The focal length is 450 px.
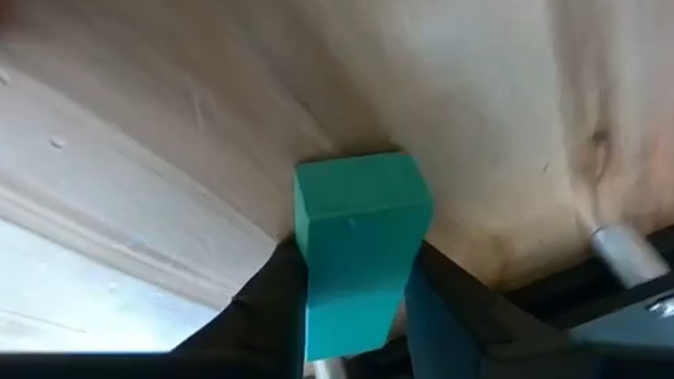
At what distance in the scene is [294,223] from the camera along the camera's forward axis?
9.8 centimetres

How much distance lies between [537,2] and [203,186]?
0.207 feet

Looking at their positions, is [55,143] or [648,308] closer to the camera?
[55,143]

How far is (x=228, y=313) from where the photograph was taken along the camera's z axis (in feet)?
0.227

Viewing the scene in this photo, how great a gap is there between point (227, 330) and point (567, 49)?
2.85 inches

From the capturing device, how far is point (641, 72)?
8.9 centimetres

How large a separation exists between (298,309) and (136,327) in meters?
0.062

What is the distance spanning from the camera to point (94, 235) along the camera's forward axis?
84 mm

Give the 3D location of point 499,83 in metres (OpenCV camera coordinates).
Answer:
(0.029, -0.019, 0.081)

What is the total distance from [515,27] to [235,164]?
0.051 m

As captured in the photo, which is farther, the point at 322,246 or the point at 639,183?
the point at 639,183

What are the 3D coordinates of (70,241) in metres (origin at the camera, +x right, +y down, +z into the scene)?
(-0.051, 0.010, 0.084)

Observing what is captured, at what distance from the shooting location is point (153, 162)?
0.075 meters

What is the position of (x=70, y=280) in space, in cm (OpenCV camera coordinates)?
(-5.7, 1.9, 9.3)

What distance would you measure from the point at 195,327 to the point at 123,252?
4.1 centimetres

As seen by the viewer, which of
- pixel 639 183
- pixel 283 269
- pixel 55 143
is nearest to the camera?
pixel 55 143

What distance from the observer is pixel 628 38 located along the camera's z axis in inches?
3.19

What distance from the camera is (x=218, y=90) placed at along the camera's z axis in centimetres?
6.8

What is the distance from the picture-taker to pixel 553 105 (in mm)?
90

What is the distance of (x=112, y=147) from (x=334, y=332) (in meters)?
0.072

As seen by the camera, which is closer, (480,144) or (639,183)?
(480,144)

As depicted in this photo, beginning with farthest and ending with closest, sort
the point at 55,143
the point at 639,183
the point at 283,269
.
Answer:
the point at 639,183 → the point at 283,269 → the point at 55,143

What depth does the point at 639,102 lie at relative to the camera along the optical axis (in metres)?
0.096
